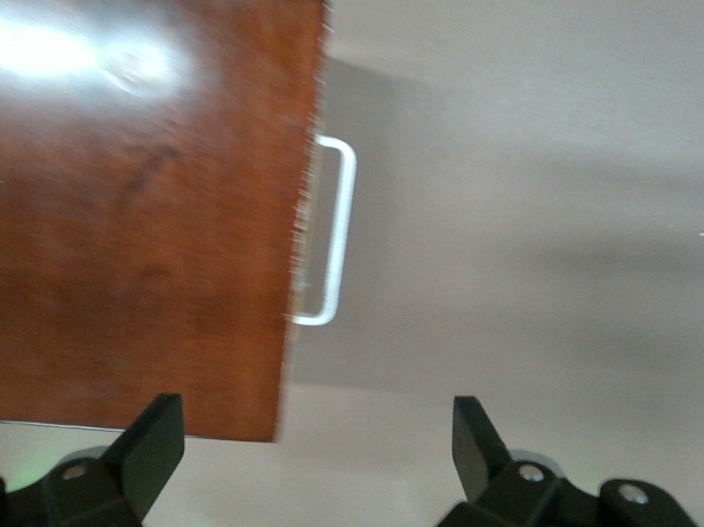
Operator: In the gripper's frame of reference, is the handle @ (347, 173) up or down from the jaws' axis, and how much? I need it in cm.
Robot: The gripper should go 11.5 cm up.
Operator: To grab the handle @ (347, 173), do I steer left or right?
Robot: Going by the photo, right.
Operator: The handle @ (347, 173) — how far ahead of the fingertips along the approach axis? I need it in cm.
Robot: Looks like 39.2 cm.
